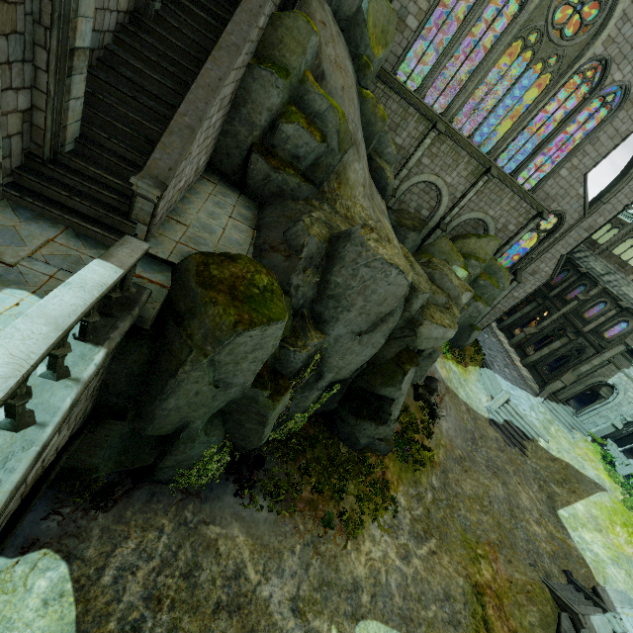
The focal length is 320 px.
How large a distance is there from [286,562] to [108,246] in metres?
10.4

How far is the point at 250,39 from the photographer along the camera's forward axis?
26.9ft

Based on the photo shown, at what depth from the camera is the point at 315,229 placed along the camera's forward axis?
916 cm

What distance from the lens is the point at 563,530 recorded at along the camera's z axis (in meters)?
17.7

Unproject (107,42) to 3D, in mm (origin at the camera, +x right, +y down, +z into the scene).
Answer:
(-4500, -5904, 6809)

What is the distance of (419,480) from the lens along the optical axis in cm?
1532

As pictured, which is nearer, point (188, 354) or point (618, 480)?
point (188, 354)

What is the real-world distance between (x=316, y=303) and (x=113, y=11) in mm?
7781

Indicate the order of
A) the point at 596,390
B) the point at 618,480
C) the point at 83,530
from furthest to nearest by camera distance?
the point at 596,390, the point at 618,480, the point at 83,530

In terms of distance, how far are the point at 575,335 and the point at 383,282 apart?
28456 mm

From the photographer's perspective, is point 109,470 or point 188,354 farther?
point 109,470

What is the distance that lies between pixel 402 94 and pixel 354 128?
7.74 metres

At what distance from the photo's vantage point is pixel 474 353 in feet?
85.1

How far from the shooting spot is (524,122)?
1948cm

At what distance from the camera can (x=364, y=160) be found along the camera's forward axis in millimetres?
14336

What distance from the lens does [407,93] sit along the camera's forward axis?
1806cm

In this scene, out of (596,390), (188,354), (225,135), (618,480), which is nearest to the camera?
(188,354)

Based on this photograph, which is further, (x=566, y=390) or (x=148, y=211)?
(x=566, y=390)

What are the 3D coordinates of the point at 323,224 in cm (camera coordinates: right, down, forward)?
(23, -291, 997)

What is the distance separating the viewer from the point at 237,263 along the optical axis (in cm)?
689

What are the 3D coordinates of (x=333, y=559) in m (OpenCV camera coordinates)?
(0.59, 8.27, 10.78)

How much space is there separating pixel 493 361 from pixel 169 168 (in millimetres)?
28871

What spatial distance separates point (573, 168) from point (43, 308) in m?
28.8
